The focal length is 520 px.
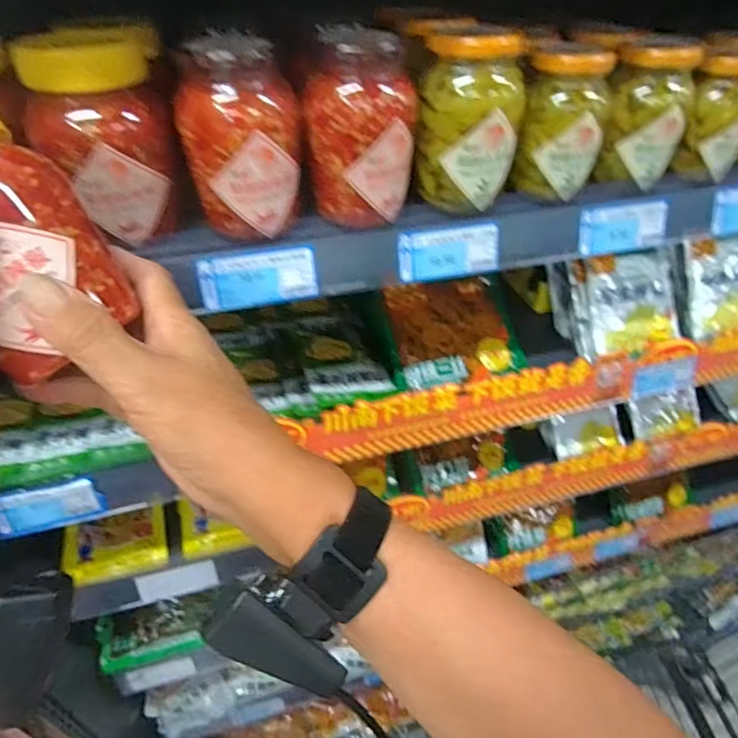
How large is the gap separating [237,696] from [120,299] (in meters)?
0.860

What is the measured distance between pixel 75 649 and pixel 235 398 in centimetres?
67.8

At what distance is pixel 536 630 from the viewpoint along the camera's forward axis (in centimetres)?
24.1

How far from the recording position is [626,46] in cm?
39.1

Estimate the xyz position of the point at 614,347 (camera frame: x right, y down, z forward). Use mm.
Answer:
(269, -23, 573)

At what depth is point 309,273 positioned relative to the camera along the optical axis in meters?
0.394

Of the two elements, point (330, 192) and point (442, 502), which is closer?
point (330, 192)

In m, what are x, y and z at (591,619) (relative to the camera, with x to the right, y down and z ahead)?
(0.554, 0.625, 1.305)

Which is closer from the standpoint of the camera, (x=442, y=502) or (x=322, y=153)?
(x=322, y=153)

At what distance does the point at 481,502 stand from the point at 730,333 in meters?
0.349

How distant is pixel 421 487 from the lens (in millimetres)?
656

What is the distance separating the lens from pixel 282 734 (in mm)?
1067

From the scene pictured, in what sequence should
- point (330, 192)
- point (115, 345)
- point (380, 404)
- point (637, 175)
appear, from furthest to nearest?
point (380, 404), point (637, 175), point (330, 192), point (115, 345)

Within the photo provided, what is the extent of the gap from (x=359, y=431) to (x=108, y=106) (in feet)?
1.094

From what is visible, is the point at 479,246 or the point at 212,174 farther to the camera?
the point at 479,246

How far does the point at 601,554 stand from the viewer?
0.880m

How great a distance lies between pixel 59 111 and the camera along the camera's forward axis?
1.051ft

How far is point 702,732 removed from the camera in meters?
0.915

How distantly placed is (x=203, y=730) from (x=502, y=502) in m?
0.644

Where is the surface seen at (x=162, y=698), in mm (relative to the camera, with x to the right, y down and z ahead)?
(-346, 553, 878)

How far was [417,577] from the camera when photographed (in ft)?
0.780

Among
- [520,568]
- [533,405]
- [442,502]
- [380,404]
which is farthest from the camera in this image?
[520,568]

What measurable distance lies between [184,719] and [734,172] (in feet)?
3.465
